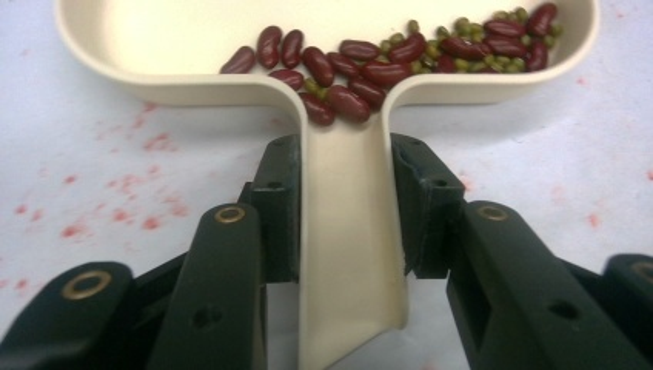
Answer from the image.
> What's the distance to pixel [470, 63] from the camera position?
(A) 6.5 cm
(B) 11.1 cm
B
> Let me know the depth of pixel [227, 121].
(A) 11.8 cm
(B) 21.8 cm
A
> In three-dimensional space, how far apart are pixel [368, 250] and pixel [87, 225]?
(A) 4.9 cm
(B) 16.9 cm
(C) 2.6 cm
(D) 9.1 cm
D
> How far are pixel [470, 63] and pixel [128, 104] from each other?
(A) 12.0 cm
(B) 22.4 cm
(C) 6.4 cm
A
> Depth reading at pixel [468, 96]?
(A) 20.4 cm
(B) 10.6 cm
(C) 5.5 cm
B
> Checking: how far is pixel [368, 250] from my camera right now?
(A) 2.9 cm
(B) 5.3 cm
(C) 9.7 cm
C
